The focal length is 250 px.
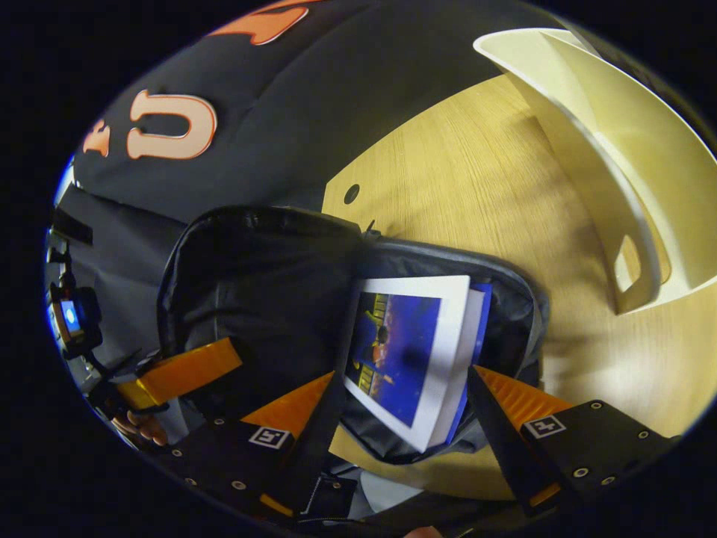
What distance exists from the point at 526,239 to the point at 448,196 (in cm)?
13.9

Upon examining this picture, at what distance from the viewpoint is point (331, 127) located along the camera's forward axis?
44.3cm

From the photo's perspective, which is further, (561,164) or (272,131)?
(272,131)

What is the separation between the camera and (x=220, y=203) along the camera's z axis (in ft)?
2.228

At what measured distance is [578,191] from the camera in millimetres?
159

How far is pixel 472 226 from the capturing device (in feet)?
0.885

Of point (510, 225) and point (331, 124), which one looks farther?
point (331, 124)

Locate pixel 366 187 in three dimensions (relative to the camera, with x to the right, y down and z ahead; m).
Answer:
(0.012, -0.197, 0.488)

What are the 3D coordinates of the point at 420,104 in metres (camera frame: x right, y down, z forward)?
(0.113, -0.406, 0.386)

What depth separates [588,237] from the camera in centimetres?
15.0

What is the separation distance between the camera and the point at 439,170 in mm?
334

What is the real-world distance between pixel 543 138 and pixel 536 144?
0.016 m

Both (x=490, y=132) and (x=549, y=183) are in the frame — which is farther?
(x=490, y=132)

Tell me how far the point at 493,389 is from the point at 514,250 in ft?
0.608

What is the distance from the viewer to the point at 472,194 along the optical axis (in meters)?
0.278

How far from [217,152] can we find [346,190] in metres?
0.365

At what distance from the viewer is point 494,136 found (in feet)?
0.845

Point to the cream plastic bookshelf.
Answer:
[632,187]
